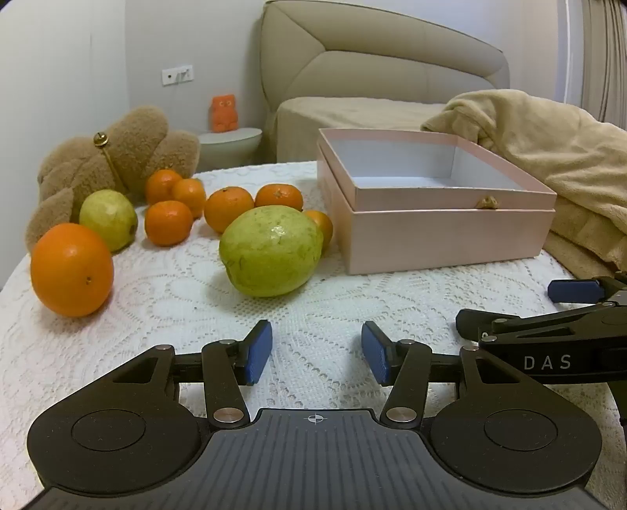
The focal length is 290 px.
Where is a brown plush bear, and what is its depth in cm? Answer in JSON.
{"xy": [114, 156], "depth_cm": 26.5}
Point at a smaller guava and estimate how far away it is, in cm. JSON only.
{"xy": [107, 218], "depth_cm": 21.7}
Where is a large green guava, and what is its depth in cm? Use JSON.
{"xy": [270, 251], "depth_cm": 16.8}
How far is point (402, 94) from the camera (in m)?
1.496
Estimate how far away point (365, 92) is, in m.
1.435
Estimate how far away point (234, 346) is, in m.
0.098
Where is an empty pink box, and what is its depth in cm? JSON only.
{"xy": [443, 235], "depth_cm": 20.7}
